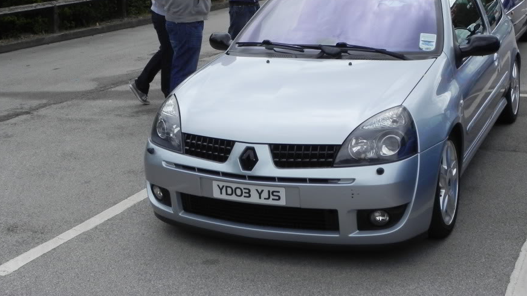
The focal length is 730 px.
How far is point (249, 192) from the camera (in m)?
3.423
